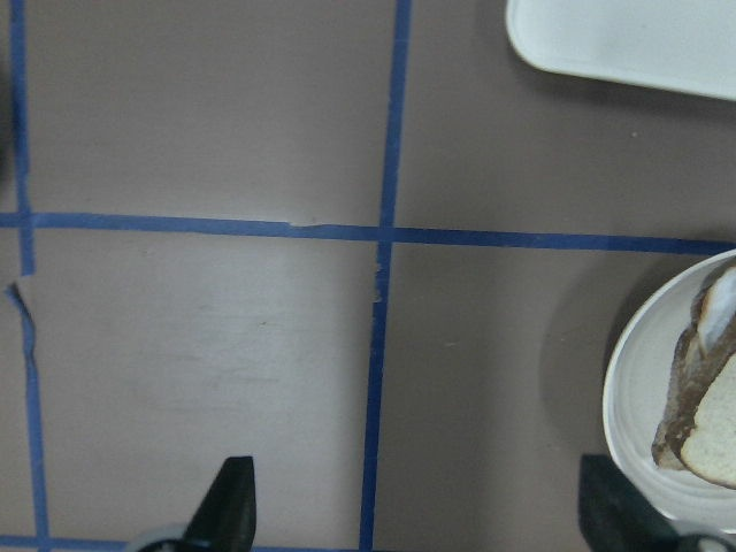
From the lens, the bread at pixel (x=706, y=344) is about 0.35 m away.
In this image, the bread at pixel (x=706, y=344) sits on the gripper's right.
